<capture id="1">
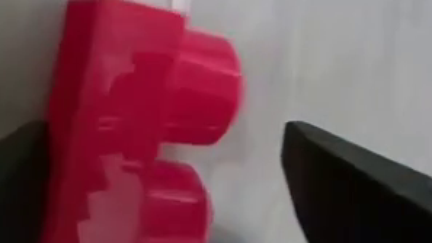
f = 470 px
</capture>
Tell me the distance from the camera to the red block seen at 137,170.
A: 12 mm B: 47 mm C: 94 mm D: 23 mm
C
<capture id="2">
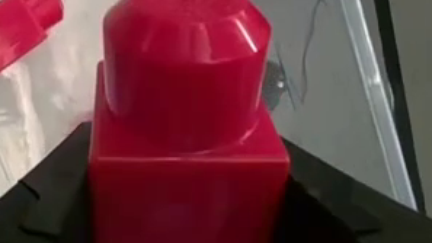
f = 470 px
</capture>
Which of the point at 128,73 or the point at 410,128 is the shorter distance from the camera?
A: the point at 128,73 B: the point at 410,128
A
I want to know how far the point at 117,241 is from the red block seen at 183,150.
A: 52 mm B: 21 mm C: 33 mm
B
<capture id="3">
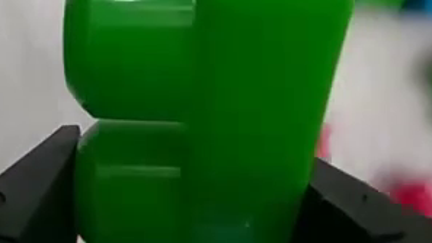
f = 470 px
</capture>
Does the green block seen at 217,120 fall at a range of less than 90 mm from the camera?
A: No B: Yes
B
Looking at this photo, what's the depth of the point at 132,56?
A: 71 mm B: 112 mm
A
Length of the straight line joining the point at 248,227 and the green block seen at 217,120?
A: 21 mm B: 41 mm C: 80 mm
A
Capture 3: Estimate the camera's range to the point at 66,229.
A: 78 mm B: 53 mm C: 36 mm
A
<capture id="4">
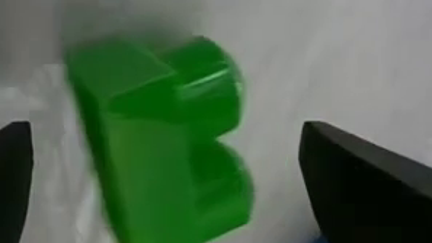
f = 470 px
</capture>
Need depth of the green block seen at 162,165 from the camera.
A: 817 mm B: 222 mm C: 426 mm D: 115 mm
D
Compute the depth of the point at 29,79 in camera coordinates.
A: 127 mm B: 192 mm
A
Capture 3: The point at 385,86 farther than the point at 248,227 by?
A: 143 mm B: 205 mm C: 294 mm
C
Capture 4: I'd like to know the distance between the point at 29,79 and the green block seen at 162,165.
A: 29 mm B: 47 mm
B
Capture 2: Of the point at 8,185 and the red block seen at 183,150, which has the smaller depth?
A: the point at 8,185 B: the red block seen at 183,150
B
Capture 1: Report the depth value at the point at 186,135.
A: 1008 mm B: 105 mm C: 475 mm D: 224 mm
B
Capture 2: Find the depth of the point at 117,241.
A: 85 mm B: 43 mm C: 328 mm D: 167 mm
A
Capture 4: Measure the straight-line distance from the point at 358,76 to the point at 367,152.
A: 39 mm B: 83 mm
B
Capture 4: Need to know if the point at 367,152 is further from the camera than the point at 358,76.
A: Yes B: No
B
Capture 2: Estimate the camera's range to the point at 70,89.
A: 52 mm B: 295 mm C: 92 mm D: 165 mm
B
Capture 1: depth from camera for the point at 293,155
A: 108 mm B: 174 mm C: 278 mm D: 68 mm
A
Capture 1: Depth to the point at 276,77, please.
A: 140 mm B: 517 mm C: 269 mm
A
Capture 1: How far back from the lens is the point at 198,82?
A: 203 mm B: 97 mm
B
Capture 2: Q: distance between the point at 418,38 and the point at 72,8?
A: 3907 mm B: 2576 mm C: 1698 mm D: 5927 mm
C
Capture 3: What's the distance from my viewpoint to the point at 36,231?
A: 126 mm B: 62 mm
B
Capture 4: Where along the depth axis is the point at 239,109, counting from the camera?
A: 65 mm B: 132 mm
B
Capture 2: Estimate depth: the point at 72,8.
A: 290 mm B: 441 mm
A
